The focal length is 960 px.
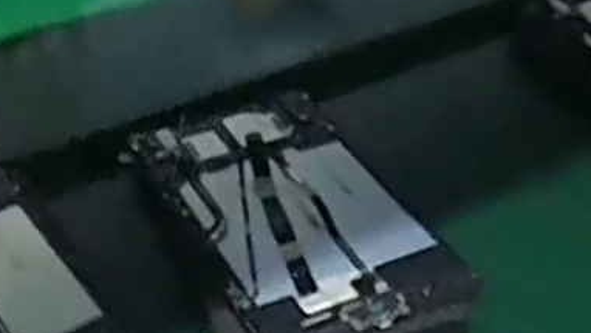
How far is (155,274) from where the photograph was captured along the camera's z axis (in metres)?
0.60

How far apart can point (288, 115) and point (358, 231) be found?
0.13 meters

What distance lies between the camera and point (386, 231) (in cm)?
63.7

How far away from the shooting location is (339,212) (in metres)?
0.64

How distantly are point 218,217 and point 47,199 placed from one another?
12.0 centimetres

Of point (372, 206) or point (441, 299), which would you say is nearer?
point (441, 299)

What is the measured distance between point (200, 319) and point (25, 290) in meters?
0.11

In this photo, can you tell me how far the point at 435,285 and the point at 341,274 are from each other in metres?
0.06

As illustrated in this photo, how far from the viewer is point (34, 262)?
1.981 feet

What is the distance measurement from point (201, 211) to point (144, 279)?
0.230 ft

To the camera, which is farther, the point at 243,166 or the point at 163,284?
the point at 243,166

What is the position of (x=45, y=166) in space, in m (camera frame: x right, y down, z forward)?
(-0.179, 0.000, 0.677)

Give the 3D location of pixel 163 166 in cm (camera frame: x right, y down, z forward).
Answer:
(-9.4, 0.0, 67.4)

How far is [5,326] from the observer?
0.56 meters

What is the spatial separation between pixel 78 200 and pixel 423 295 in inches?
9.51

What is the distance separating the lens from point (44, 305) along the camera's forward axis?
56.8cm

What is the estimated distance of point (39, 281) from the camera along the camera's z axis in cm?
59.0

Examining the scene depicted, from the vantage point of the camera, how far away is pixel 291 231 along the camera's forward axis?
627 millimetres

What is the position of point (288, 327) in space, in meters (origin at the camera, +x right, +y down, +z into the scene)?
(-0.004, 0.096, 0.567)

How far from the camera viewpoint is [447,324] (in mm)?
576
